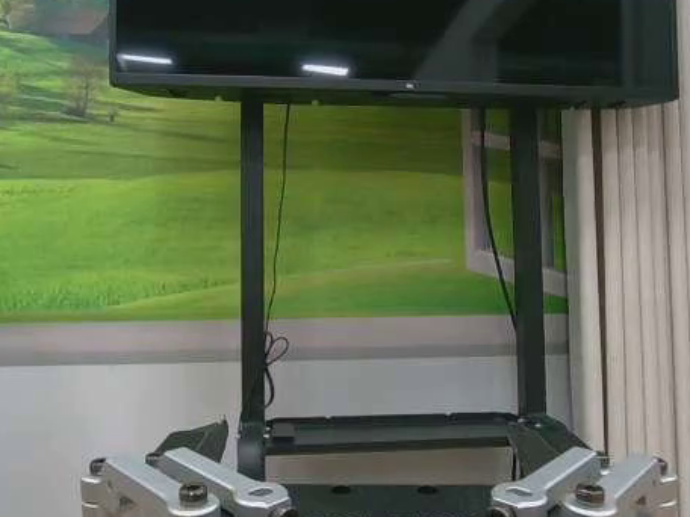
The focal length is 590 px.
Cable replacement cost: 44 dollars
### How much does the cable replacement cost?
The cable replacement costs 44 dollars.

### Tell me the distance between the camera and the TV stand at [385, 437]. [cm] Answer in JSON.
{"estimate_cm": 90.4}

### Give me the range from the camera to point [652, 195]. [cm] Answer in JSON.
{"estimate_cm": 112.3}

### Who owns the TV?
I can't tell from the photo who owns the TV.

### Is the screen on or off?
The screen looks off, as it is dark apart from reflections.

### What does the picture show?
A large black screen on a black stand in front of a wall with a green meadow scene, with pale curtains on the right and silver gripper parts at the bottom.

